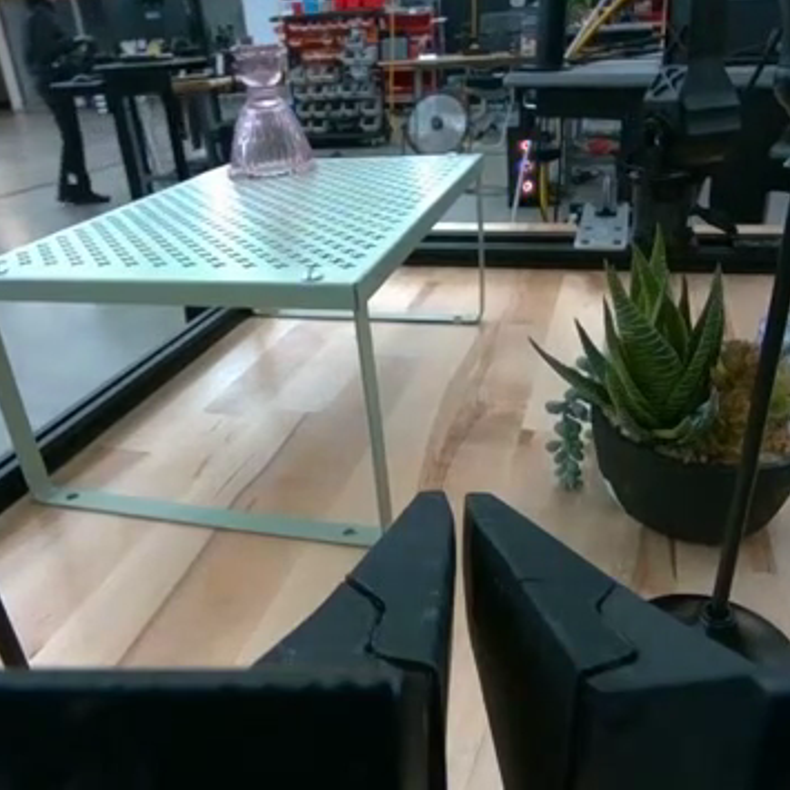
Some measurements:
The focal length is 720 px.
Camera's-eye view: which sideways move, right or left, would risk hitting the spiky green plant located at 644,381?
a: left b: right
b
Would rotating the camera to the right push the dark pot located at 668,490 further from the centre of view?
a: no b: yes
a
